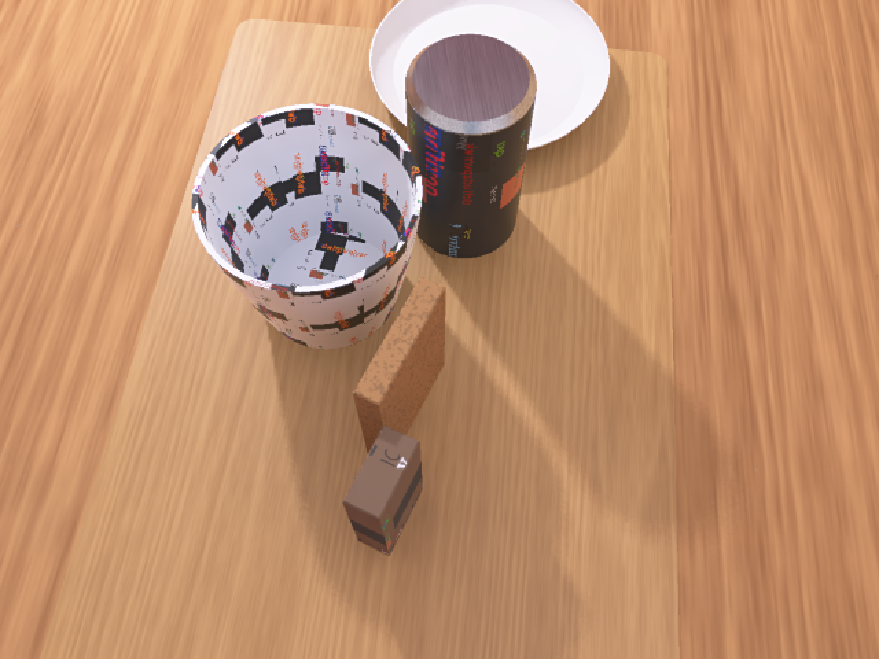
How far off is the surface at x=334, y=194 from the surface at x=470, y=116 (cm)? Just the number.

11.8

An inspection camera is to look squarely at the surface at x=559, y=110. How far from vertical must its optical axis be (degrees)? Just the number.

0

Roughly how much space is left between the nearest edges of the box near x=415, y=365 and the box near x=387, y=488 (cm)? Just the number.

0.5

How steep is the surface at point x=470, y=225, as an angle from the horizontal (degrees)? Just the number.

90

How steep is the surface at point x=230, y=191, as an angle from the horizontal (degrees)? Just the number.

82

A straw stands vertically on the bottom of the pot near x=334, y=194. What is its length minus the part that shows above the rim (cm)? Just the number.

9.4

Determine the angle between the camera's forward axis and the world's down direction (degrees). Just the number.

27

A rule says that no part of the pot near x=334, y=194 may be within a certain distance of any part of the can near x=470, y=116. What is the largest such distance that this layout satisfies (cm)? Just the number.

0.6

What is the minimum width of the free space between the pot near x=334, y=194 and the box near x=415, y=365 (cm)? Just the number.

1.6

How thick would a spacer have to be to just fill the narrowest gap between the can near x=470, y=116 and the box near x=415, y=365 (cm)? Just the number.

6.6

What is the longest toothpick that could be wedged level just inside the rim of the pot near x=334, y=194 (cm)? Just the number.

10.8

